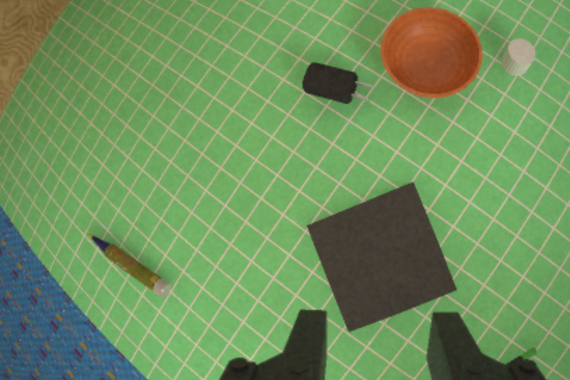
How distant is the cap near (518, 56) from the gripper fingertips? roughly 30.8 centimetres
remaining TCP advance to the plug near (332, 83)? roughly 25.8 centimetres
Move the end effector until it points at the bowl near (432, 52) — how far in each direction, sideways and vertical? 6.6 centimetres right, 11.7 centimetres up
